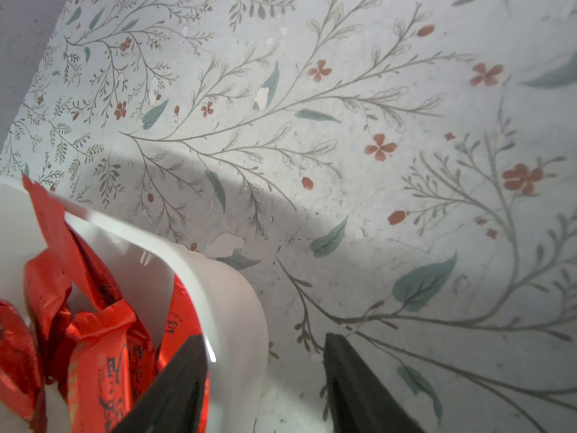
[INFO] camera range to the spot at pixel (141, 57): 227 millimeters
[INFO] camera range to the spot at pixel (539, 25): 122 millimeters
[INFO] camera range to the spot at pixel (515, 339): 104 millimeters
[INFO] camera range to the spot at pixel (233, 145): 169 millimeters
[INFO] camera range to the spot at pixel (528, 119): 117 millimeters
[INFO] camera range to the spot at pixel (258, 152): 161 millimeters
